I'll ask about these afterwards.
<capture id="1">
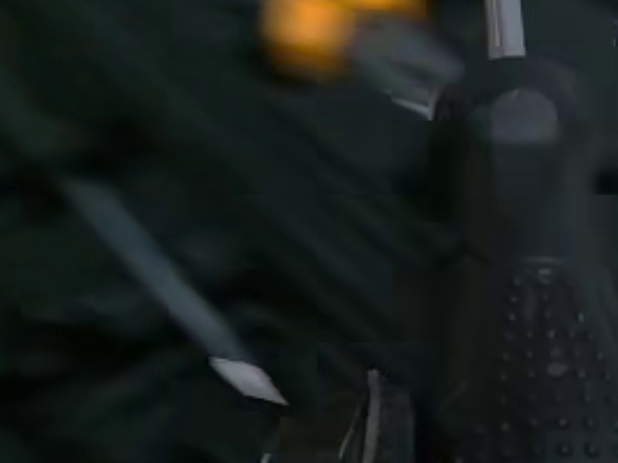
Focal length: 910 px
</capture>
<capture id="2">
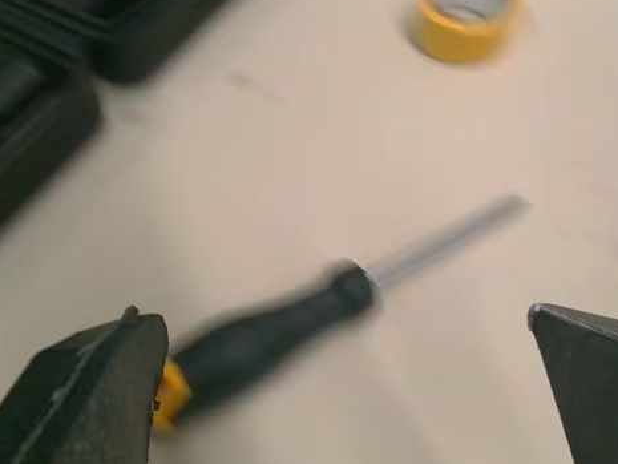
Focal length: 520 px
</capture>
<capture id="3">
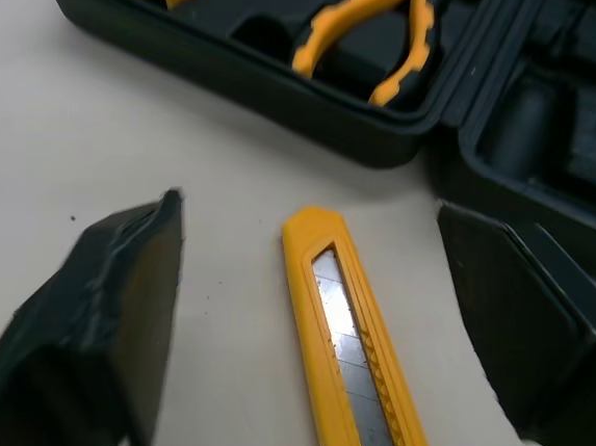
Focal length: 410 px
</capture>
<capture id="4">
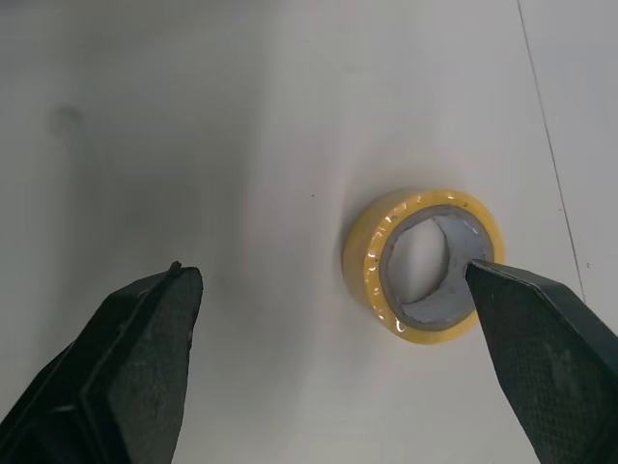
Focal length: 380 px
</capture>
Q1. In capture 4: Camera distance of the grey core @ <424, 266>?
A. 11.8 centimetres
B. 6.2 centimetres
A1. A. 11.8 centimetres

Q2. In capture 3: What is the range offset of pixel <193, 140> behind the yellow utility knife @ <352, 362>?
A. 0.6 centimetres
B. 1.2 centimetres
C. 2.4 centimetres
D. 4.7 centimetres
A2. D. 4.7 centimetres

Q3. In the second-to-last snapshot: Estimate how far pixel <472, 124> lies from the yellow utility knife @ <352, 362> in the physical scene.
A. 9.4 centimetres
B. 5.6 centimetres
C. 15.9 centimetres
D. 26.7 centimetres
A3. A. 9.4 centimetres

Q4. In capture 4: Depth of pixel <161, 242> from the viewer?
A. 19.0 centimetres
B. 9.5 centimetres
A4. B. 9.5 centimetres

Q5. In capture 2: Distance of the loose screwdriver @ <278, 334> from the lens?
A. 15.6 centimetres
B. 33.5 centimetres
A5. A. 15.6 centimetres

